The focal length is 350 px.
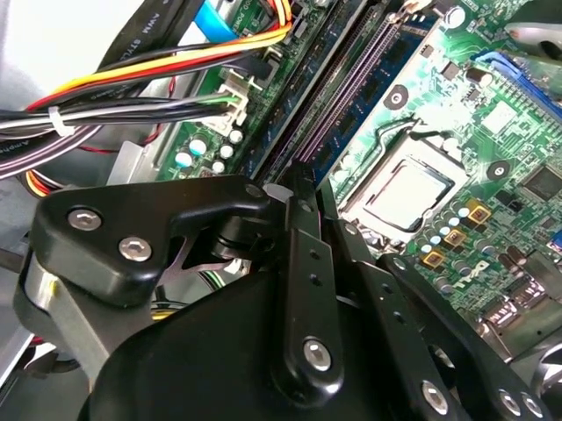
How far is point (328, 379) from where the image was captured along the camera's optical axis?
0.063 metres

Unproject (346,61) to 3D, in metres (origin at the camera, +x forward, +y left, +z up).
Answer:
(0.149, -0.029, 0.063)

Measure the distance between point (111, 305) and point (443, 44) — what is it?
161 mm

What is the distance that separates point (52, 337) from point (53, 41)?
139mm

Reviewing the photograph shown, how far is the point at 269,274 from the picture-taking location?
9.5 cm

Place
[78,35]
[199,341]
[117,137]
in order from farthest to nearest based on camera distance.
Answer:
1. [117,137]
2. [78,35]
3. [199,341]

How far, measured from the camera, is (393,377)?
7.1 centimetres

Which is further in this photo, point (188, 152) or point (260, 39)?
point (188, 152)

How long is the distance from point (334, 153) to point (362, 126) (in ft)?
0.055

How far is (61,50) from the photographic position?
6.20 inches

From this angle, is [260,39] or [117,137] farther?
[117,137]

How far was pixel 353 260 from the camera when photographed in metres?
0.112

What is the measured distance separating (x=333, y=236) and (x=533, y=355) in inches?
5.90

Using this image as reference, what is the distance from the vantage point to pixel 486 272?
8.90 inches

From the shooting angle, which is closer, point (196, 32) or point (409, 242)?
point (196, 32)

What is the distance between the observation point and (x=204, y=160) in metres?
0.170

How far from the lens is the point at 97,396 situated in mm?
53

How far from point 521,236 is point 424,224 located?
68 millimetres

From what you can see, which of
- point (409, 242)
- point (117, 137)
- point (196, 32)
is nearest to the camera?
point (196, 32)

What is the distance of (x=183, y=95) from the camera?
162 millimetres

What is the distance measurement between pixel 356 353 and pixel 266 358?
0.023 m

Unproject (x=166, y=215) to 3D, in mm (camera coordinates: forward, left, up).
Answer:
(88, 29, -2)

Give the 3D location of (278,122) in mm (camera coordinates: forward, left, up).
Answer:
(148, 0, 36)
